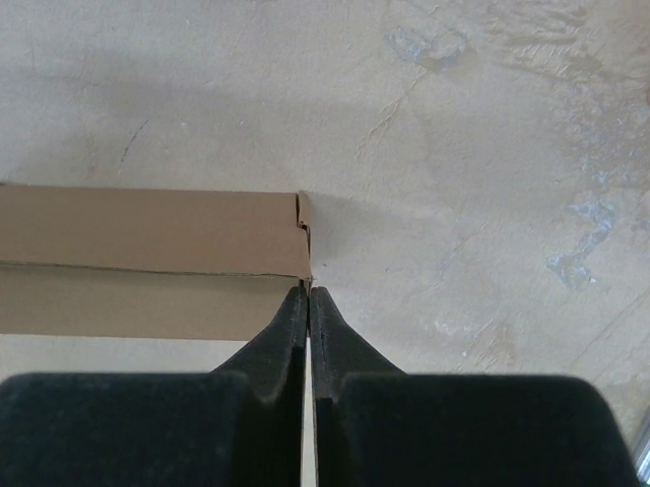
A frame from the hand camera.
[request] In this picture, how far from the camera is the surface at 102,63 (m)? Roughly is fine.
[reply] 0.24 meters
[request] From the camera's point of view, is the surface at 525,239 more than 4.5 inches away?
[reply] yes
